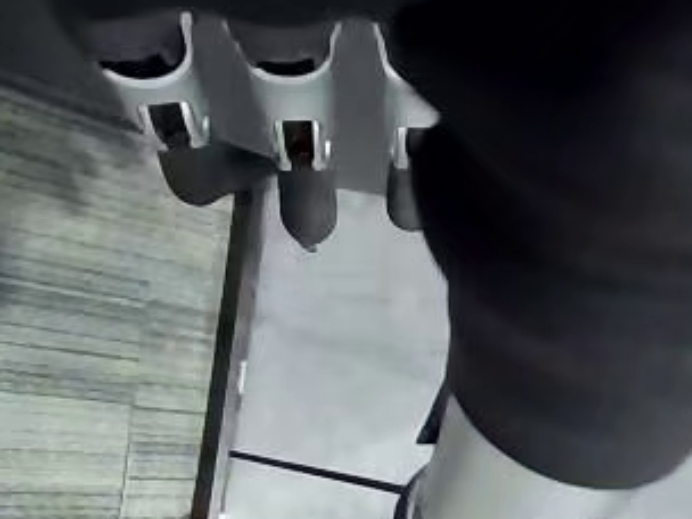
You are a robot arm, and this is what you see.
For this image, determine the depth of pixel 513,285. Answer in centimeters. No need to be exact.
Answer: 6 cm
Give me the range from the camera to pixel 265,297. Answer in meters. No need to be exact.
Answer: 0.64 m
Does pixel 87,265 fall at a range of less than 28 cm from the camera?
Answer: nope
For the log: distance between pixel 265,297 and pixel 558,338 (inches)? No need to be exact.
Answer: 23 in
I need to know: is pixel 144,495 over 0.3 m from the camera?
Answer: yep
